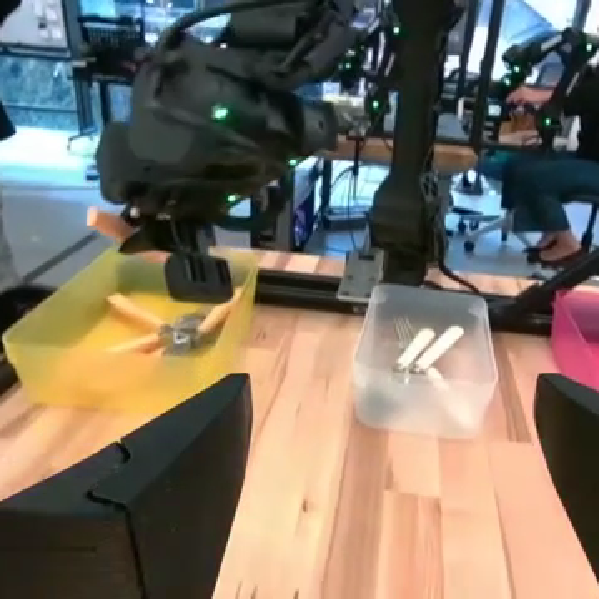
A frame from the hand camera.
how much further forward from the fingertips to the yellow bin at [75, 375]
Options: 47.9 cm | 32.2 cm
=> 32.2 cm
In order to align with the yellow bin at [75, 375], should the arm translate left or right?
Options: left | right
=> left
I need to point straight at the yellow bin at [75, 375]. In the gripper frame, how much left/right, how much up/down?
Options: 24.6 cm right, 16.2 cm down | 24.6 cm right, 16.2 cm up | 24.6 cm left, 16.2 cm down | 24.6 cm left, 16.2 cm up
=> 24.6 cm left, 16.2 cm down
